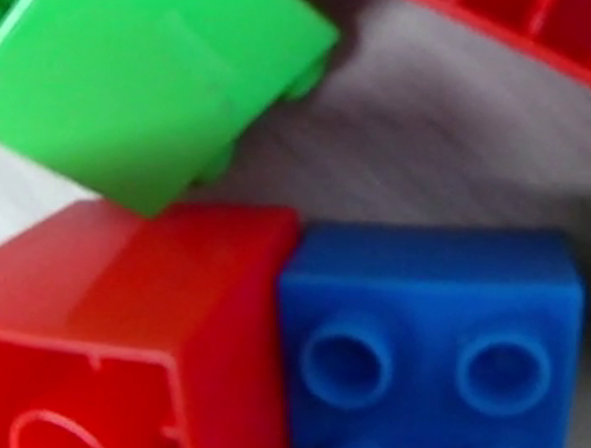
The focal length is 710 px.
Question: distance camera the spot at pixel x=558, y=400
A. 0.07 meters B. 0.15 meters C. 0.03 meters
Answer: A

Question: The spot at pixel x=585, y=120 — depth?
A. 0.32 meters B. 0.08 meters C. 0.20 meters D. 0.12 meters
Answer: B

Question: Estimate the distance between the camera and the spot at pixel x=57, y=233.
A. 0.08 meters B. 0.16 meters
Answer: A

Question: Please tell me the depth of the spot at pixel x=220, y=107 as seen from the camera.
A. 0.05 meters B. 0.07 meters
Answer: B

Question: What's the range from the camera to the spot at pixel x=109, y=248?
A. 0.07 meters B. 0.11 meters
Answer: A

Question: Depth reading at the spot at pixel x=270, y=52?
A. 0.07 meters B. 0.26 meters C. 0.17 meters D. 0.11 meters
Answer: A

